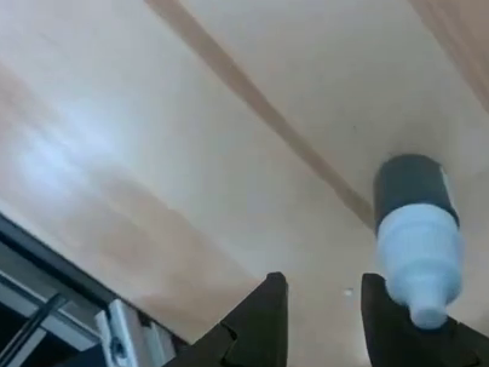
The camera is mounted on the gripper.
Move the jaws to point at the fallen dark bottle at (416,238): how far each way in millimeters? 17 right, 23 up
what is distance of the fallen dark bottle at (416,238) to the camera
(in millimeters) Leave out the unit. 83
